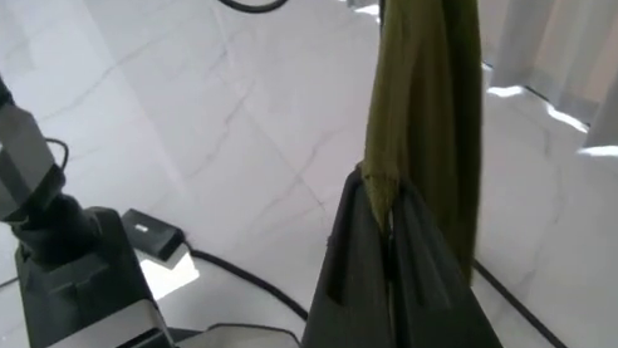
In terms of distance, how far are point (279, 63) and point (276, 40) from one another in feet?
0.63

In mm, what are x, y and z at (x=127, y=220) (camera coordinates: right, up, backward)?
(-524, -136, -1228)

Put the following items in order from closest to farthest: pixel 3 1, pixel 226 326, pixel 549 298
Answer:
pixel 226 326
pixel 549 298
pixel 3 1

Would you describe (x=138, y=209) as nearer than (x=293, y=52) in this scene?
Yes

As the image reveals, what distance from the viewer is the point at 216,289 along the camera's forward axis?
3.585 ft

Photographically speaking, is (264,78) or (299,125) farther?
(264,78)

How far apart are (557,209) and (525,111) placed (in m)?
0.43

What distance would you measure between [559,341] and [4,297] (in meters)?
1.44

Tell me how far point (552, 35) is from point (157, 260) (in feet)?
4.57

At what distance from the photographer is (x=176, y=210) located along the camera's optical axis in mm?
1319

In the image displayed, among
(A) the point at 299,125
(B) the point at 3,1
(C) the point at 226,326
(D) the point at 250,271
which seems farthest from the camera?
(B) the point at 3,1

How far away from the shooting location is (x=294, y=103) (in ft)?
5.33

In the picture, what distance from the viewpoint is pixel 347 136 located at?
144.9cm

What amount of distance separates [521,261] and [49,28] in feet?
8.49

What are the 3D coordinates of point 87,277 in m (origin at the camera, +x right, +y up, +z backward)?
(-0.309, -0.145, -0.592)

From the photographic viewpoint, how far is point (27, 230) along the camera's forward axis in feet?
1.82

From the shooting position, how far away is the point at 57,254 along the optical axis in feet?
1.93

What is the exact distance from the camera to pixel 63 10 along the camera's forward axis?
8.268 feet

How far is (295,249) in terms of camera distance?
45.57 inches

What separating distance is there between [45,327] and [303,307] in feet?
2.00

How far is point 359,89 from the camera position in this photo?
5.309 ft

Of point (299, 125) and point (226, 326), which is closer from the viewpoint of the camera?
point (226, 326)

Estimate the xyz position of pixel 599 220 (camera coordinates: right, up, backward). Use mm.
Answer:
(807, -128, -1064)
